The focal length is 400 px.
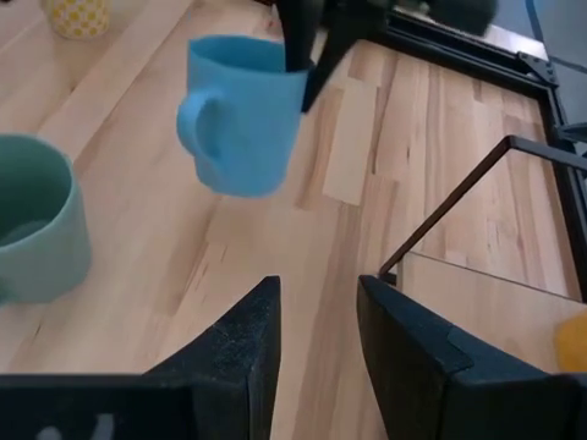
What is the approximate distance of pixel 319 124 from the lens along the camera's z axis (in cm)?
46.5

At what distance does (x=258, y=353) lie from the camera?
2.55 inches

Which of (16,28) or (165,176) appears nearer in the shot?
(165,176)

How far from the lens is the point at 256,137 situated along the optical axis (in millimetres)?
274

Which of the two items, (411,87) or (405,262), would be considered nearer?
(405,262)

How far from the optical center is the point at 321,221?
38.9cm

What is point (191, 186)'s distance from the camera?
0.38m

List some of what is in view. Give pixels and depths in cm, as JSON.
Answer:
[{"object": "light blue mug", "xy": [242, 113], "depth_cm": 25.7}]

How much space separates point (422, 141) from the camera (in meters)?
0.49

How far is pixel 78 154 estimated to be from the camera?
1.193ft

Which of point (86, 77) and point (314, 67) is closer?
point (314, 67)

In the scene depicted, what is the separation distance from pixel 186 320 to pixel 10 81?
0.31m

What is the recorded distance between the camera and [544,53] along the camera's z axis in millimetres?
676

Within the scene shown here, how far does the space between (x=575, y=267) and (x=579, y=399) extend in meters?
0.49

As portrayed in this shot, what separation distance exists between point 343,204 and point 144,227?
0.635 feet

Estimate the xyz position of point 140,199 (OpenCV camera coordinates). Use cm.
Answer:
(-13.9, -1.8, 35.4)

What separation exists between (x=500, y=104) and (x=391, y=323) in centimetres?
60.2

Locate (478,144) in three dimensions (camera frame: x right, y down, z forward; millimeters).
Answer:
(241, -98, 515)
